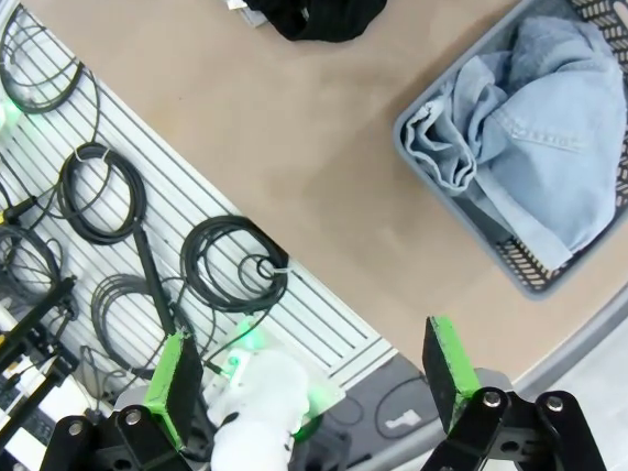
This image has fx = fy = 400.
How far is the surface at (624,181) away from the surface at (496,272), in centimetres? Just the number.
19.8

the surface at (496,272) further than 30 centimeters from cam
yep

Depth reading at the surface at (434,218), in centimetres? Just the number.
45.4

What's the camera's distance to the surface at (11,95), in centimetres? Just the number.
56.6

